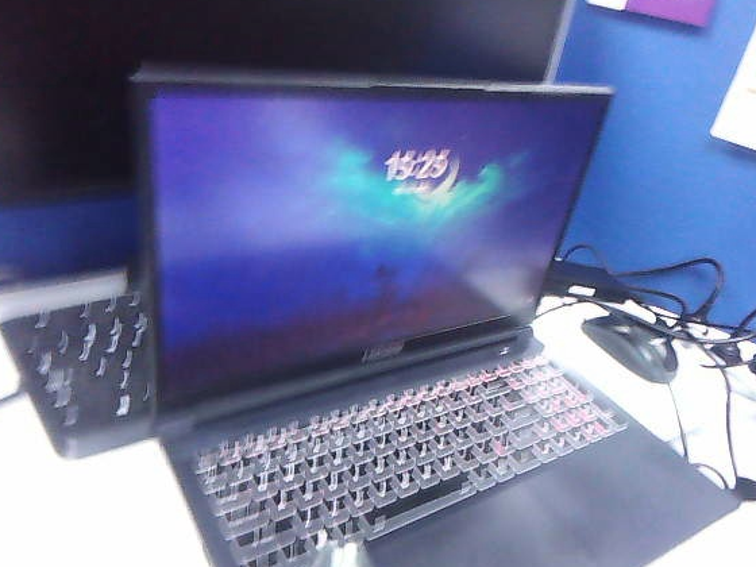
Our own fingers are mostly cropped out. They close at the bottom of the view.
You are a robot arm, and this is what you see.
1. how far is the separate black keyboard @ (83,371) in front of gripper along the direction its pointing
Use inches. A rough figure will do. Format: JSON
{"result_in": 12}
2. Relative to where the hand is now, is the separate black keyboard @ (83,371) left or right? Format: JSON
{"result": "left"}
